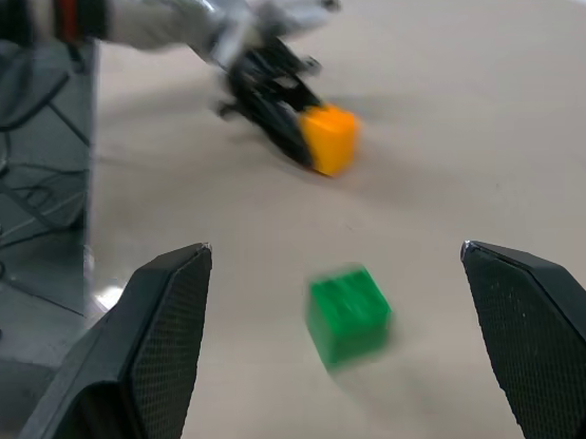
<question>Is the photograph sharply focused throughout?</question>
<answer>No, much of it is blurred.</answer>
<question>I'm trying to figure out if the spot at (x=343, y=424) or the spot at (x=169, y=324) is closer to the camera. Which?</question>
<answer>the spot at (x=169, y=324)</answer>
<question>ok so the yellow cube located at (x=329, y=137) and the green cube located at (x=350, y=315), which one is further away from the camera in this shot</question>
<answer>the yellow cube</answer>
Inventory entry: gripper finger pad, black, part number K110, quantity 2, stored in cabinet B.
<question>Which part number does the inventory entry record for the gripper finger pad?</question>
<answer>K110</answer>
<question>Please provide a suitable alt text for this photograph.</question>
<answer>A green cube lies between two dark gripper fingers on a pale surface, while another gripper touches an orange cube.</answer>
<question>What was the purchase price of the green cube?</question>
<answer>The photo cannot show that.</answer>
